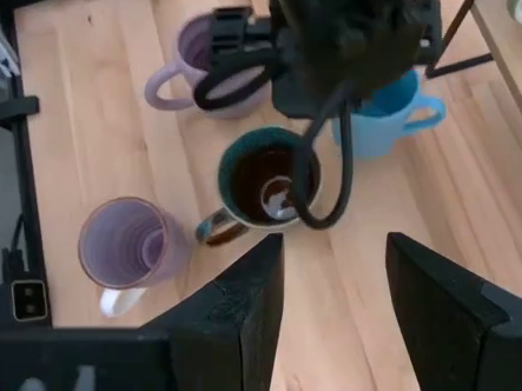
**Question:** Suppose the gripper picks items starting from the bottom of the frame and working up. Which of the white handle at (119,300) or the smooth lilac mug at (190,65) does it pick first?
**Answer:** the white handle

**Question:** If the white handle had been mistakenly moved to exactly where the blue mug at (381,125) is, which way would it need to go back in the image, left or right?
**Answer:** left

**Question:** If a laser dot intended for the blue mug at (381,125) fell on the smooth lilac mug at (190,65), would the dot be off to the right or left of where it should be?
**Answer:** left

